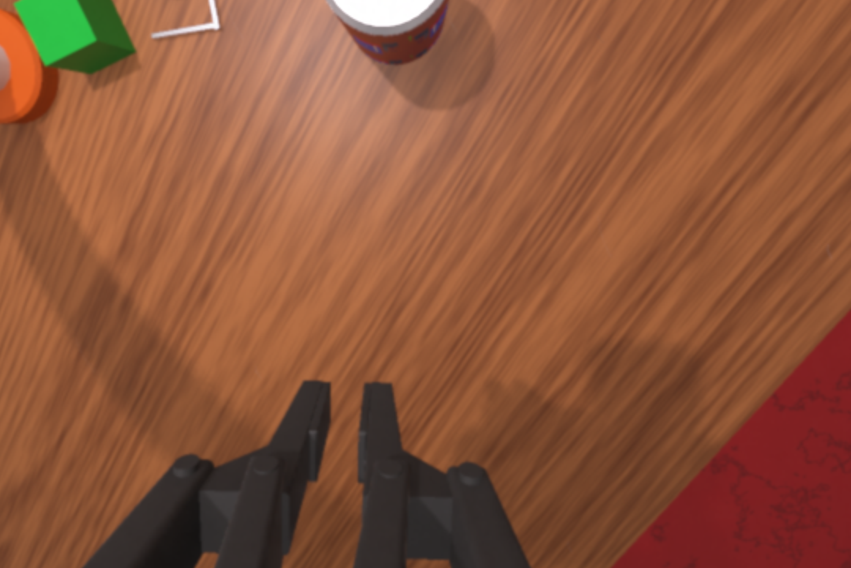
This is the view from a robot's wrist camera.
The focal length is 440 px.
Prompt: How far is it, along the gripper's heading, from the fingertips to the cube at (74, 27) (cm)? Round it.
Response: 21 centimeters

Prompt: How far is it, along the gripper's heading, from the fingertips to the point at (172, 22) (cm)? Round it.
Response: 25 centimeters

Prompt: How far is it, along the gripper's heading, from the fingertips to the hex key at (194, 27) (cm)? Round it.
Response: 24 centimeters

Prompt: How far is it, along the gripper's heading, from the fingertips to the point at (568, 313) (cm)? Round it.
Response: 24 centimeters

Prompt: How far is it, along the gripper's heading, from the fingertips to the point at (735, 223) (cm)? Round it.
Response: 23 centimeters

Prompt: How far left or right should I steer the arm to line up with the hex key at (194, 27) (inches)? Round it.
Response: 6 inches to the left

